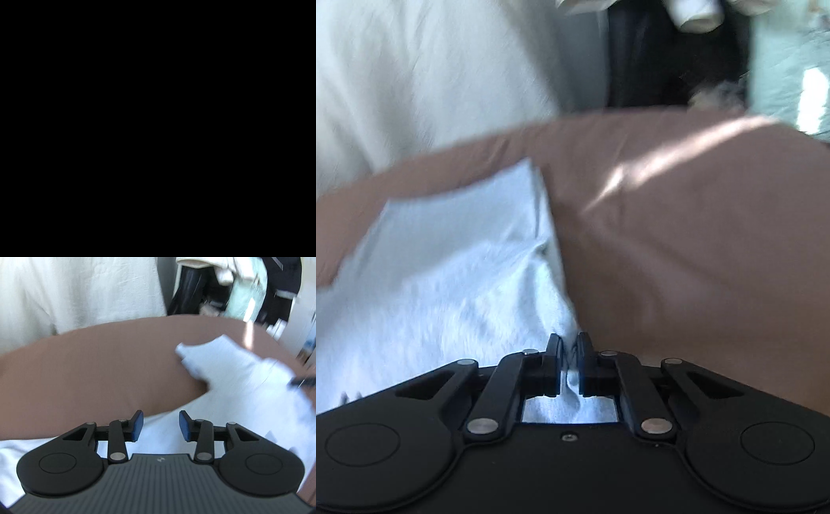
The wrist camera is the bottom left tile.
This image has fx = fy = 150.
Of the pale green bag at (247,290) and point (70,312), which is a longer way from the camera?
the pale green bag at (247,290)
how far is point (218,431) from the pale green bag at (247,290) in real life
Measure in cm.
100.5 cm
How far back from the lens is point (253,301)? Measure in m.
0.739 m
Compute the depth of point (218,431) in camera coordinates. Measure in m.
0.093 m
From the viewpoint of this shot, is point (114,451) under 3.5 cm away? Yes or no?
no
